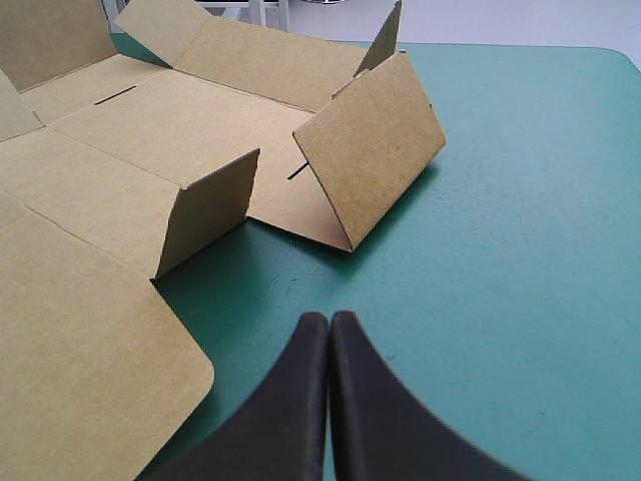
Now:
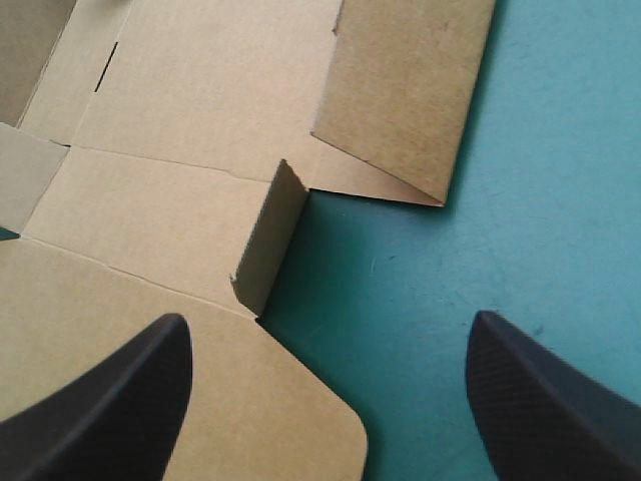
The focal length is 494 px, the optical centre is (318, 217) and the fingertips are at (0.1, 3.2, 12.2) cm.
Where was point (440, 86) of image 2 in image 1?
[381, 176]
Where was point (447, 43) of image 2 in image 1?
[394, 157]
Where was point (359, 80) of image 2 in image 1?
[335, 131]
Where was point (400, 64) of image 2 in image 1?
[363, 144]
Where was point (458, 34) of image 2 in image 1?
[403, 158]
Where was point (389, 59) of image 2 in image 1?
[357, 136]
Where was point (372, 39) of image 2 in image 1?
[353, 117]
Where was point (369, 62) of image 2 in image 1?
[345, 127]
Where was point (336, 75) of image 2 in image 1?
[323, 117]
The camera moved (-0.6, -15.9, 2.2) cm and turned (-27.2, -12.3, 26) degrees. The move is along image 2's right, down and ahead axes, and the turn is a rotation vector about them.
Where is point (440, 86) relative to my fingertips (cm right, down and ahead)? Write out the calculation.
Same point in image 1: (381, 176)
Lens distortion: small
With the camera's turn undone = (381, 176) rotated by (27.2, 12.3, -26) degrees = (422, -153)
Shift in y = -153 - 86 = -239 px
Pixels from centre = -153 - 217 = -370 px
Depth = (focal length * move down - pixels from centre * move ahead) / shift = (494 * (-15.9) - (-370) * 2.2) / (-239) = (-7854.6 - (-814)) / (-239) = -7040.6 / (-239) = 29.5 cm
Right of the camera = (x - centre x) * depth / focal length = (440 - 318) * 29.5 / 494 = 7.3 cm
Down from the camera = (y - centre y) * depth / focal length = (86 - 217) * 29.5 / 494 = -7.8 cm
Offset = (right, down, depth) - fingertips = (7.3, -7.8, 29.5) - (0.1, 3.2, 12.2) = (7.2, -11.0, 17.3) cm
Would the fingertips close on that exact spot? no
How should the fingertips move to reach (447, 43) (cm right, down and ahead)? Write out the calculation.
Same point in image 1: (394, 157)
Lens distortion: small
With the camera's turn undone = (394, 157) rotated by (27.2, 12.3, -26) degrees = (428, -189)
Shift in y = -189 - 43 = -232 px
Pixels from centre = -189 - 217 = -406 px
Depth = (focal length * move down - pixels from centre * move ahead) / shift = (494 * (-15.9) - (-406) * 2.2) / (-232) = (-7854.6 - (-893.2)) / (-232) = -6961.4 / (-232) = 30.0 cm
Right of the camera = (x - centre x) * depth / focal length = (447 - 318) * 30.0 / 494 = 7.8 cm
Down from the camera = (y - centre y) * depth / focal length = (43 - 217) * 30.0 / 494 = -10.6 cm
Offset = (right, down, depth) - fingertips = (7.8, -10.6, 30.0) - (0.1, 3.2, 12.2) = (7.7, -13.8, 17.8) cm
Would the fingertips close on that exact spot? no
